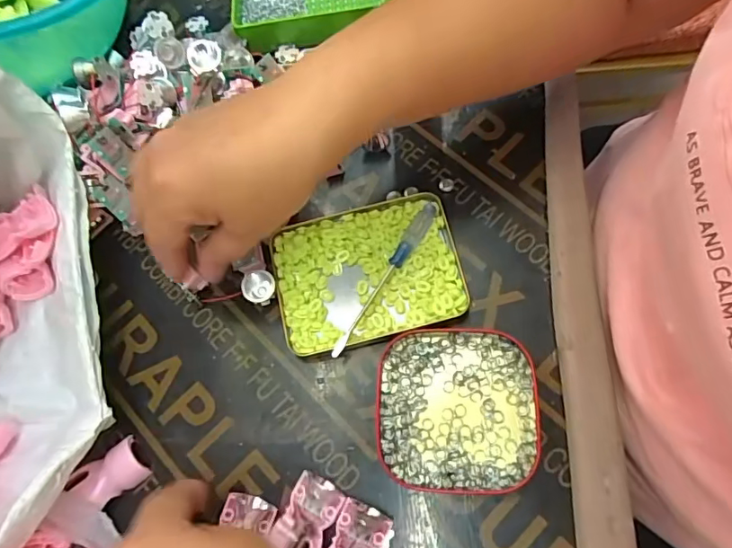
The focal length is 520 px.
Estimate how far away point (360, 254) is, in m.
0.354
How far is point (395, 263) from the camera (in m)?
0.352
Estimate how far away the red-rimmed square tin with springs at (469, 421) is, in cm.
33.2
